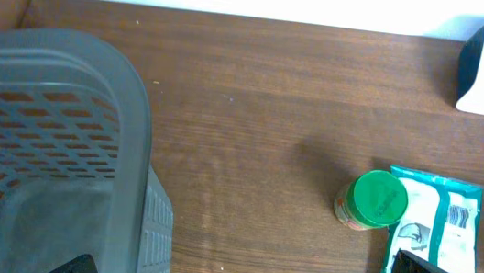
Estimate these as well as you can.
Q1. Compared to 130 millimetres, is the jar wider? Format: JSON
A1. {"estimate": false}

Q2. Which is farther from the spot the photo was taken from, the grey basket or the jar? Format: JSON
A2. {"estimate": "grey basket"}

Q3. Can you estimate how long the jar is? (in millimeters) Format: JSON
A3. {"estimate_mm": 97}

